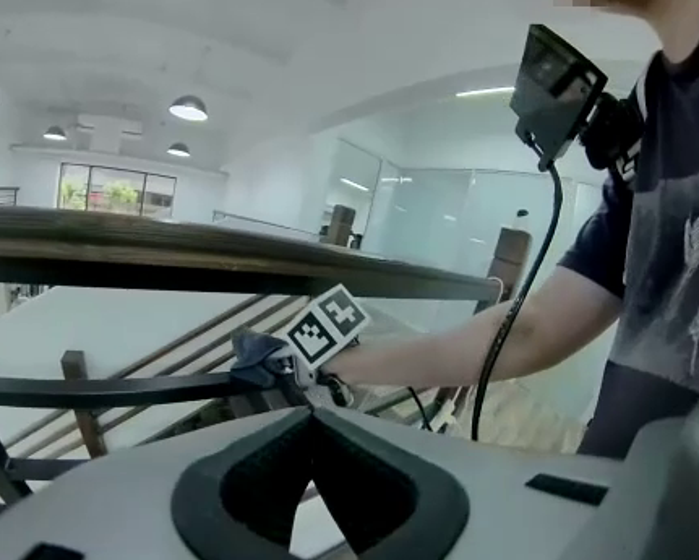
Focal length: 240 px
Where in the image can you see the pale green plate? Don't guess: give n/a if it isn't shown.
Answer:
n/a
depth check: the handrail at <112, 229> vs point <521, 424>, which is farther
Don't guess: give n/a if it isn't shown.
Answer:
point <521, 424>
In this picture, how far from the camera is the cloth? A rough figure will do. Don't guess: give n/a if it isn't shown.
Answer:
around 1 foot
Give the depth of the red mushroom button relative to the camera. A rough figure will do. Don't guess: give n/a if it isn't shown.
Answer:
n/a
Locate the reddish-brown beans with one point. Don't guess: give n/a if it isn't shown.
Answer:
n/a
